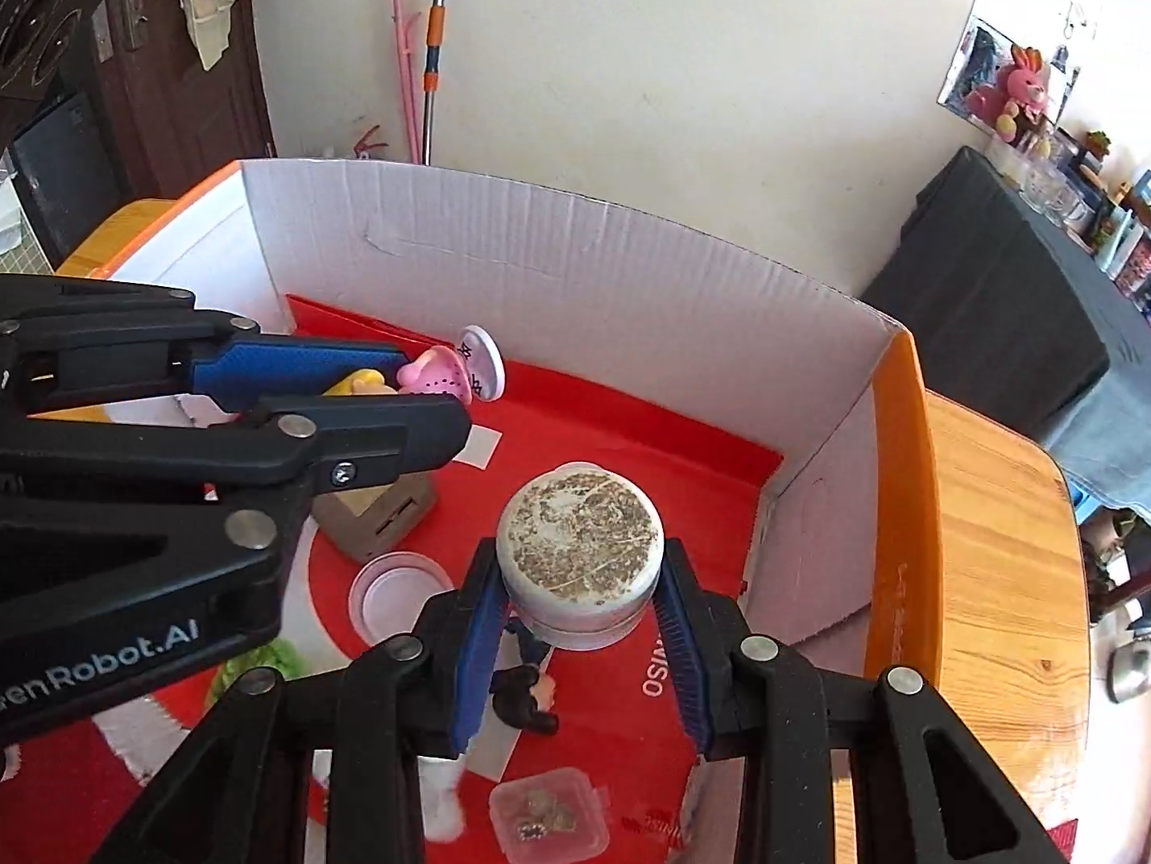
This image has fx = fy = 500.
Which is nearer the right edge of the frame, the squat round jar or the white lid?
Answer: the squat round jar
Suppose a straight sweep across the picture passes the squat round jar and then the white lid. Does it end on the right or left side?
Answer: left
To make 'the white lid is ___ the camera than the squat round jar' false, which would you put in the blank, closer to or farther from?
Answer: closer to
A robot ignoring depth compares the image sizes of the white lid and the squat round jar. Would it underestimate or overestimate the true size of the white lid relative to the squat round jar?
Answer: underestimate
